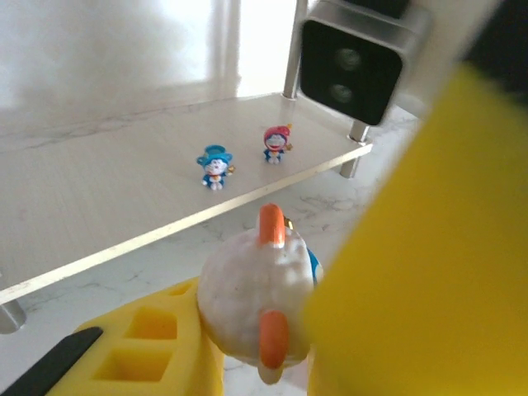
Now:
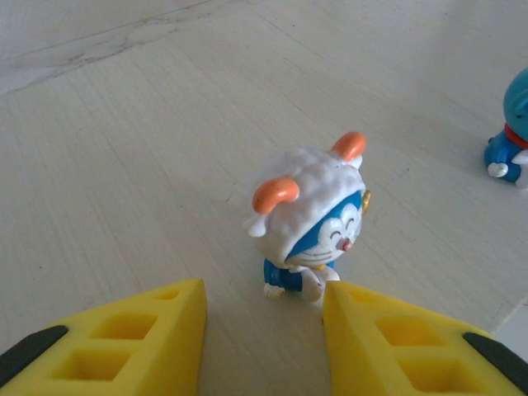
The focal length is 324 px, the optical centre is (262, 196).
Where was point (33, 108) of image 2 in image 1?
[49, 152]
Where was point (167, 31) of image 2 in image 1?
[120, 125]
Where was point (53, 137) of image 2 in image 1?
[55, 162]
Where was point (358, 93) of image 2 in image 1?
[177, 158]
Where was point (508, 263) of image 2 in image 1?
[194, 207]
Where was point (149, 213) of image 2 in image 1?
[86, 187]
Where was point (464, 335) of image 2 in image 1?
on the gripper
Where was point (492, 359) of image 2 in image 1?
on the gripper
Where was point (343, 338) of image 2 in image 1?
on the gripper
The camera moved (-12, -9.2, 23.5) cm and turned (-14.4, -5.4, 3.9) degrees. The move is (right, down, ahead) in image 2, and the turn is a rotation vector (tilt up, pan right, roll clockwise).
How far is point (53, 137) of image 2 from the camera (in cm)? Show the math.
Match in image 1: (55, 162)
Lens distortion: small
Without the rotation = (55, 162) rotated by (14.4, 5.4, -3.9) degrees = (82, 94)
Parallax in y = 94 - 137 = -43 px
Pixels from centre = 94 - 196 = -102 px
Depth = (focal length * move down - pixels from centre * move ahead) / parallax = (324 * (-9.2) - (-102) * 23.5) / (-43) = (-2980.8 - (-2397)) / (-43) = -583.8 / (-43) = 13.6 cm
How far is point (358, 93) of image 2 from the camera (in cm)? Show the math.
Match in image 1: (177, 158)
Lens distortion: small
Without the rotation = (177, 158) rotated by (14.4, 5.4, -3.9) degrees = (200, 78)
Parallax in x = 200 - 358 = -158 px
Pixels from centre = 200 - 262 = -62 px
Depth = (focal length * move right - pixels from centre * move ahead) / parallax = (324 * (-12) - (-62) * 23.5) / (-158) = (-3888 - (-1457)) / (-158) = -2431 / (-158) = 15.4 cm
